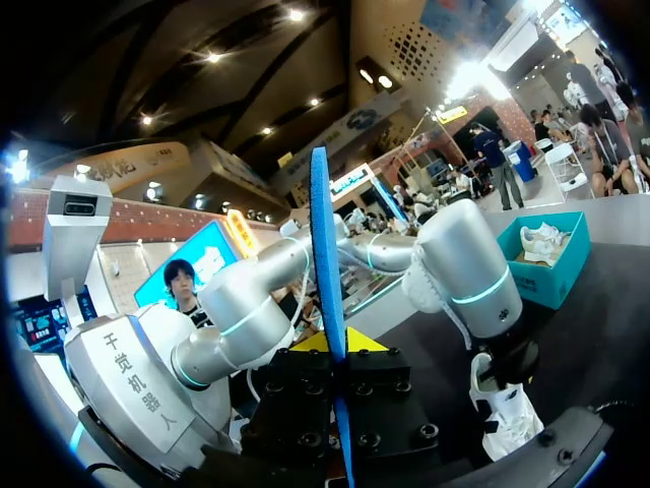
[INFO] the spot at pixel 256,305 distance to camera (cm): 34
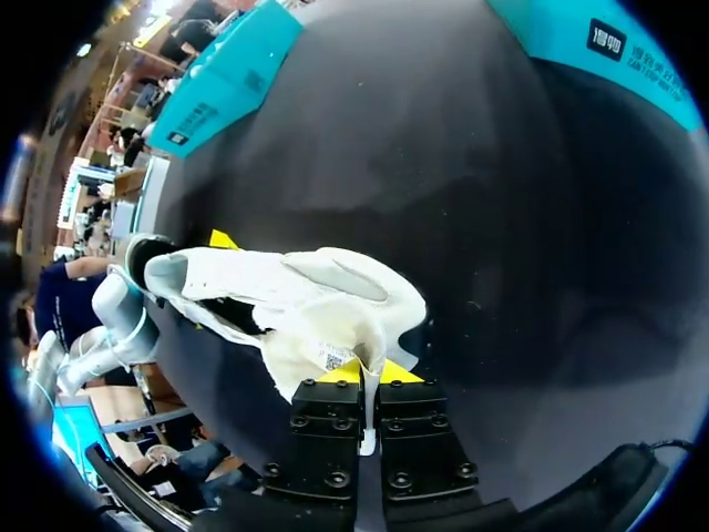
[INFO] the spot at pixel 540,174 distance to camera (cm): 14
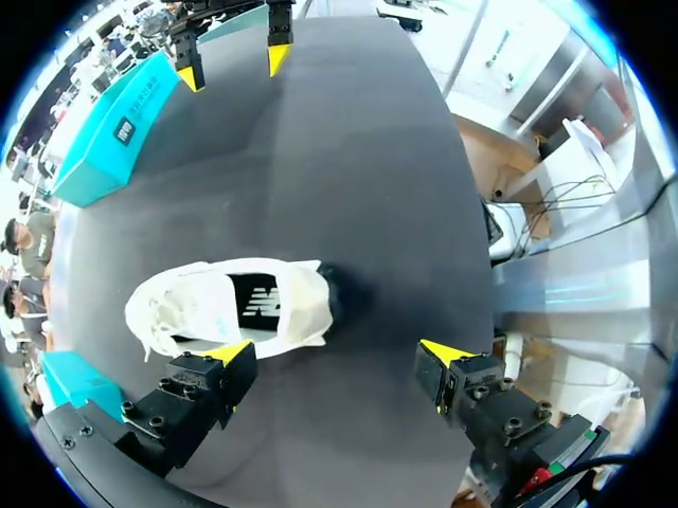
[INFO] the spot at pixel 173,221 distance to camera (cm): 27
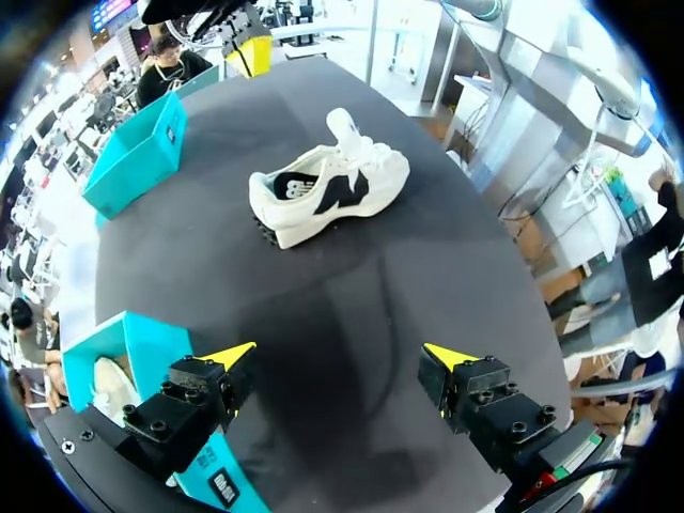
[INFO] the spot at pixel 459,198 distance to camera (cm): 41
